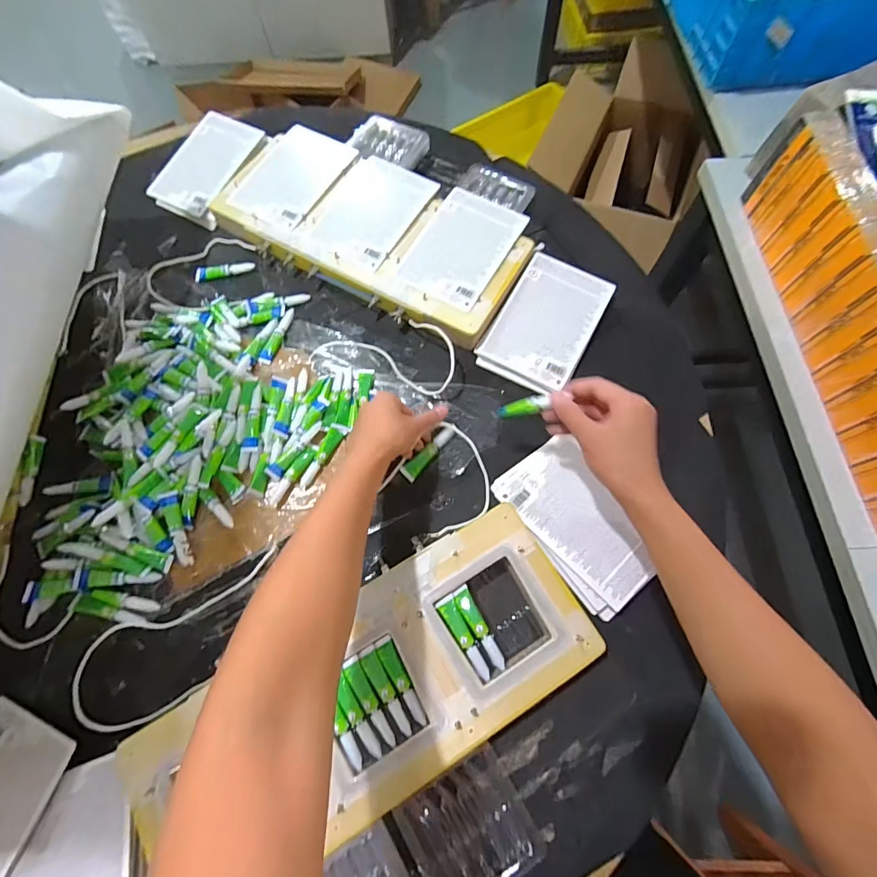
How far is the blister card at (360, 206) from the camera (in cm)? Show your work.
Endpoints: (393, 164), (320, 259)
Real size: about 16.4 cm
Apparent size = sqrt((393 - 320)^2 + (259 - 164)^2) = 120 px
Focal length: about 430 px
Distance from the camera = focal length * real size / apparent size = 430 * 16.4 / 120 = 58.8 cm
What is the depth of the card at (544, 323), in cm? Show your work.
Endpoints: (572, 266), (513, 382)
Real size: about 16.7 cm
Apparent size = sqrt((572 - 513)^2 + (382 - 266)^2) = 130 px
Distance from the camera = focal length * real size / apparent size = 430 * 16.7 / 130 = 55.2 cm
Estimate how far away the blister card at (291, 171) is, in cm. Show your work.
Endpoints: (324, 135), (255, 219)
Real size: about 15.4 cm
Apparent size = sqrt((324 - 255)^2 + (219 - 135)^2) = 109 px
Distance from the camera = focal length * real size / apparent size = 430 * 15.4 / 109 = 60.8 cm
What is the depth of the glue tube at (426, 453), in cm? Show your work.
Endpoints: (450, 426), (404, 477)
Real size: about 8.1 cm
Apparent size = sqrt((450 - 404)^2 + (477 - 426)^2) = 69 px
Distance from the camera = focal length * real size / apparent size = 430 * 8.1 / 69 = 50.5 cm
